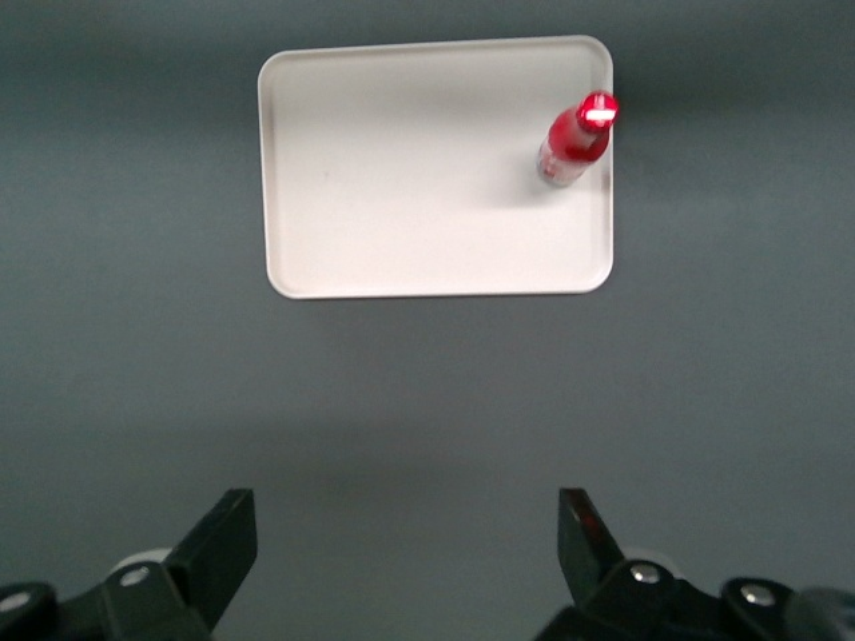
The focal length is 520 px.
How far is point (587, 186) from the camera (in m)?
0.547
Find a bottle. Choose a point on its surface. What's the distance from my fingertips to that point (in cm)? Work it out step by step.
Where the fingertips would meet: at (401, 498), depth ~ 15.5 cm
Bottle: at (573, 139), depth ~ 41.1 cm
Forward = object depth - fingertip depth = 41.1 - 15.5 = 25.6 cm
Right of the fingertips ~ 12.2 cm
Down from the fingertips ~ -19.9 cm
Distance = sqrt(forward**2 + right**2 + down**2) = sqrt(25.6**2 + 12.2**2 + (-19.9)**2) = 34.6 cm
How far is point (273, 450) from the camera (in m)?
0.596
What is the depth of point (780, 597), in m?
0.085
